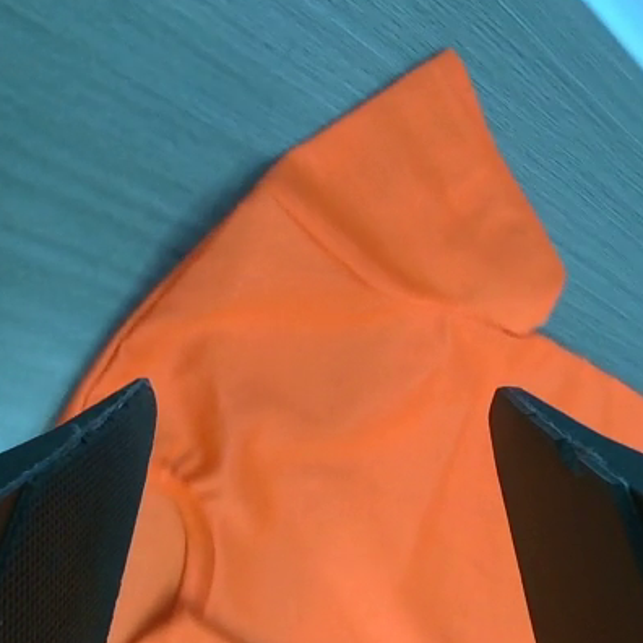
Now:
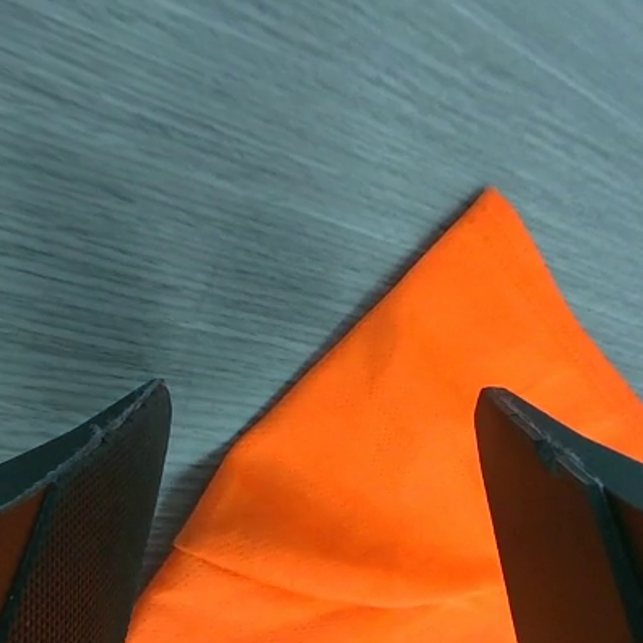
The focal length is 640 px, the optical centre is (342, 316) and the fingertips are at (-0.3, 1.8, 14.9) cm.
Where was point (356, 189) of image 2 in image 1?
[372, 24]
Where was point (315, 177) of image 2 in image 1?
[351, 10]
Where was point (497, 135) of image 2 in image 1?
[455, 20]
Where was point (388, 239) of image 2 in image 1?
[387, 60]
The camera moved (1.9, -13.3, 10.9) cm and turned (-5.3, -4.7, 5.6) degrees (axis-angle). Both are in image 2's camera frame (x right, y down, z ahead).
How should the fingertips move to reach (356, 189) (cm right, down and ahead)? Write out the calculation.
Same point in image 1: (372, 24)
Lens distortion: small
With the camera's turn undone = (372, 24) rotated by (5.3, 4.7, -5.6) degrees = (394, -57)
Disparity in y = -57 - 189 = -246 px
Pixels from centre = -57 - 316 = -373 px
Depth = (focal length × move down - pixels from centre × move ahead) / disparity = (640 × (-13.3) - (-373) × 10.9) / (-246) = (-8512 - (-4065.7)) / (-246) = -4446.3 / (-246) = 18.1 cm
Right of the camera = (x - centre x) × depth / focal length = (356 - 342) × 18.1 / 640 = 0.4 cm
Down from the camera = (y - centre y) × depth / focal length = (189 - 316) × 18.1 / 640 = -3.6 cm
From the fingertips = (right, down, depth) - fingertips = (0.4, -3.6, 18.1) - (-0.3, 1.8, 14.9) = (0.7, -5.4, 3.2) cm
Between the fingers? no
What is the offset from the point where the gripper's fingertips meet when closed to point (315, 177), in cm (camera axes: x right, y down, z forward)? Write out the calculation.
Same point in image 1: (351, 10)
Lens distortion: small
With the camera's turn undone = (351, 10) rotated by (5.3, 4.7, -5.6) degrees = (371, -69)
Disparity in y = -69 - 177 = -246 px
Pixels from centre = -69 - 316 = -385 px
Depth = (focal length × move down - pixels from centre × move ahead) / disparity = (640 × (-13.3) - (-385) × 10.9) / (-246) = (-8512 - (-4196.5)) / (-246) = -4315.5 / (-246) = 17.5 cm
Right of the camera = (x - centre x) × depth / focal length = (315 - 342) × 17.5 / 640 = -0.7 cm
Down from the camera = (y - centre y) × depth / focal length = (177 - 316) × 17.5 / 640 = -3.8 cm
From the fingertips = (right, down, depth) - fingertips = (-0.7, -3.8, 17.5) - (-0.3, 1.8, 14.9) = (-0.4, -5.6, 2.6) cm
Between the fingers? no
